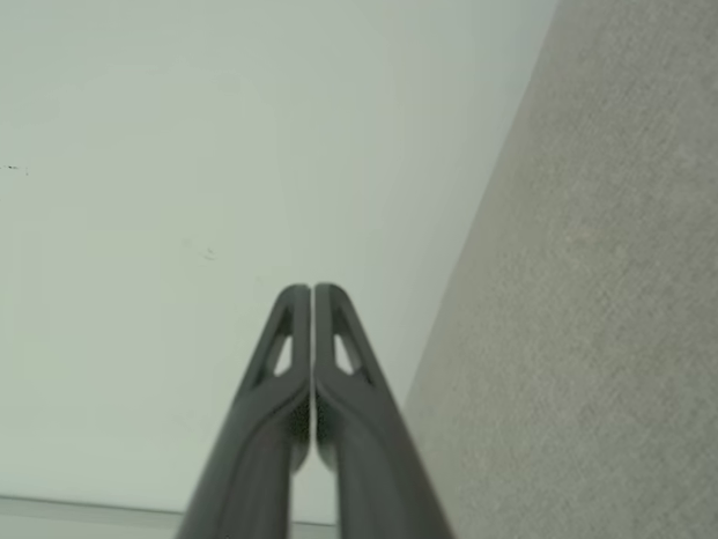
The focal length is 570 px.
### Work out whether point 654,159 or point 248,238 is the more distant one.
Point 248,238

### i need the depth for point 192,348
81.6 centimetres

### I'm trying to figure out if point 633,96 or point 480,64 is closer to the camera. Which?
Point 633,96

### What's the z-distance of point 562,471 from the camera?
26.9 centimetres

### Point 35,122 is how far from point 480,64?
49.1 centimetres

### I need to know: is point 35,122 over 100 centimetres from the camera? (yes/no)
No

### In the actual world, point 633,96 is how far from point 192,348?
69.4 centimetres

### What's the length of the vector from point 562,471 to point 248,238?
51.3 centimetres

